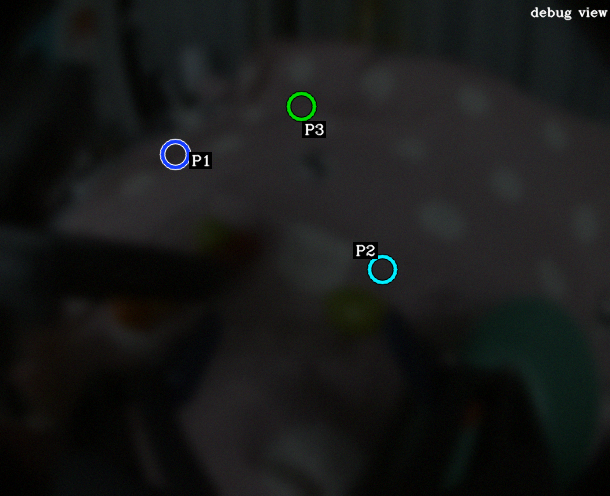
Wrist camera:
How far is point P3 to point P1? The distance is about 30.7 cm.
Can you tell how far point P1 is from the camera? Looks like 39.6 cm.
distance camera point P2 The depth is 18.8 cm.
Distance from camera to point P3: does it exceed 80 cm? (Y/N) N
